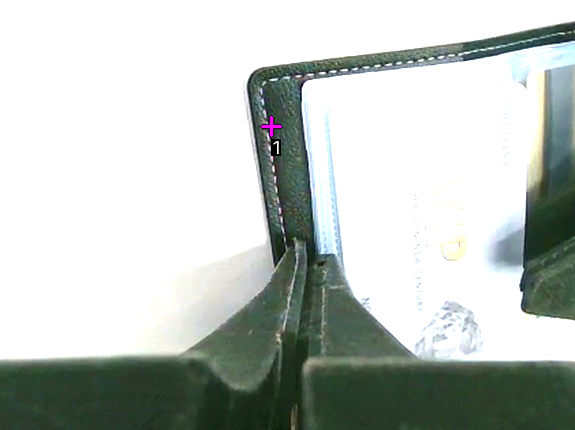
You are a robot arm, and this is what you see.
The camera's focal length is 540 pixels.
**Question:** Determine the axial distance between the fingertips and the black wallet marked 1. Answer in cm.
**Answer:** 2.1 centimetres

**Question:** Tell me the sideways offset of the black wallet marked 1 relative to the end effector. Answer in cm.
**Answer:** Left 1.2 centimetres

